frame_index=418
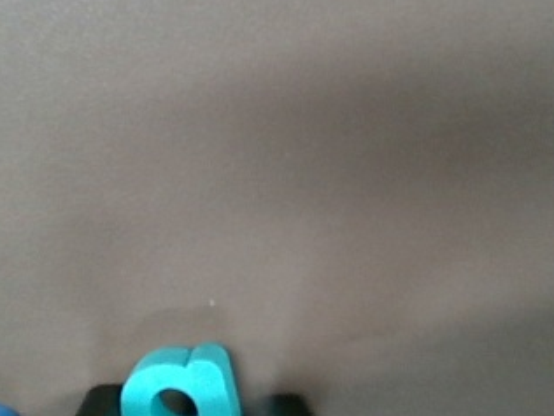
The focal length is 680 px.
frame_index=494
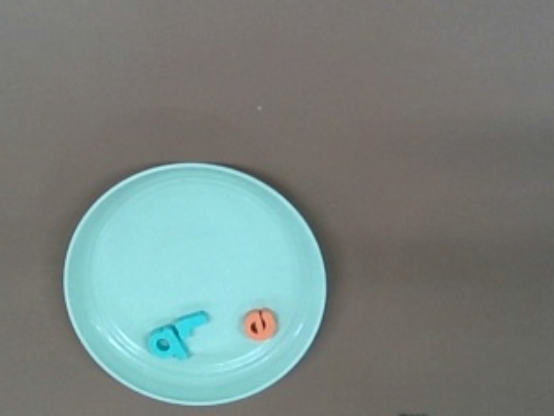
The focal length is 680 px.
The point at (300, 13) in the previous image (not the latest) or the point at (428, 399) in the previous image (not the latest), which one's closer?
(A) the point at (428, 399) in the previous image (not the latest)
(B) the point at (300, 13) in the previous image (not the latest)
(B)
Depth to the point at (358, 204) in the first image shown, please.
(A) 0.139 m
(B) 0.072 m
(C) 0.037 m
(A)
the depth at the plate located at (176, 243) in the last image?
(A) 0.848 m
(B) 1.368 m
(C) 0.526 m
(C)
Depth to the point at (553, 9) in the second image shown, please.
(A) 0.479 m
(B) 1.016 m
(A)
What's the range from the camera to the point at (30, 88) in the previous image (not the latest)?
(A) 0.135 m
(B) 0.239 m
(A)
